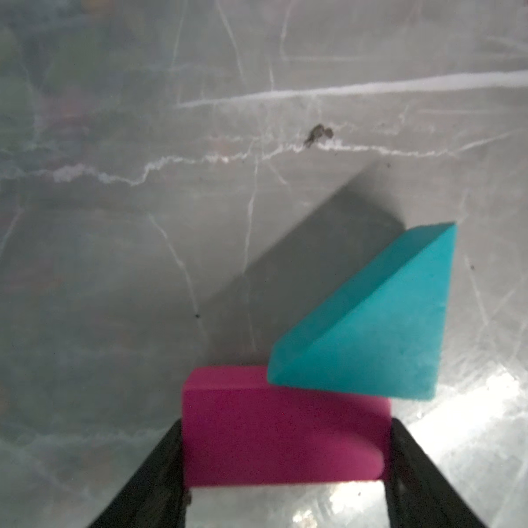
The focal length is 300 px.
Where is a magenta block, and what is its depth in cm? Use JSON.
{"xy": [263, 433], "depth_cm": 8.4}
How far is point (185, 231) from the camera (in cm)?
9.9
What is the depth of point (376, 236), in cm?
9.6
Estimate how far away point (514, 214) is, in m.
0.095
